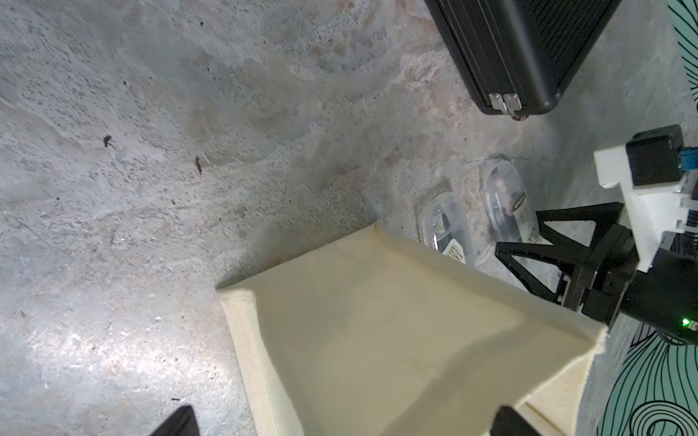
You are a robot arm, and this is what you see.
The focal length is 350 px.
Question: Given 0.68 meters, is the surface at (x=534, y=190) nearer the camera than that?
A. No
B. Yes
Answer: B

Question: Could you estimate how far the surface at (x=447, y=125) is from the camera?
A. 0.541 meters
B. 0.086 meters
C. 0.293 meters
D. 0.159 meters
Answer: C

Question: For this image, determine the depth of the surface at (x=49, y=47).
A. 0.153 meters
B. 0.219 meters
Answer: A

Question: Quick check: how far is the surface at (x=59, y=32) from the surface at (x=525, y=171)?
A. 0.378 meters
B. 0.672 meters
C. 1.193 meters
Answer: A

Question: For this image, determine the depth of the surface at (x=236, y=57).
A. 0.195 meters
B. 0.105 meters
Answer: A

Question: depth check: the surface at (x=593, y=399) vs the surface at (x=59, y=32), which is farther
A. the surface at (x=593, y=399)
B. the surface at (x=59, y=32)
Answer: A

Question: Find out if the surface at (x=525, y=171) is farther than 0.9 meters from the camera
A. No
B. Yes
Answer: A

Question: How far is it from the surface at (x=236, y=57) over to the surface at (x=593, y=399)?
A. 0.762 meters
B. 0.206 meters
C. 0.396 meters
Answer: A

